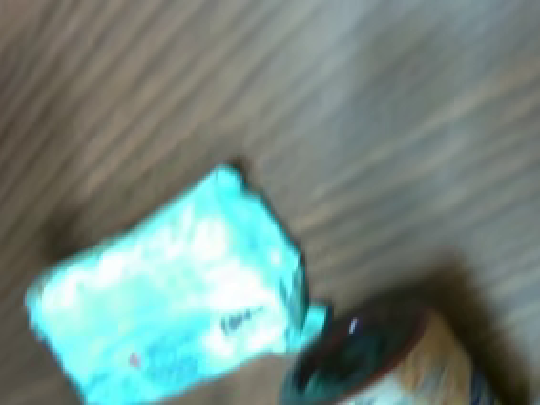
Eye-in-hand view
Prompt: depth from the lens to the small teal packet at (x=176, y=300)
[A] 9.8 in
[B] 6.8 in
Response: A

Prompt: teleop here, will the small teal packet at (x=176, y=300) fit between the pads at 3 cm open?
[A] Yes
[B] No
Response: B

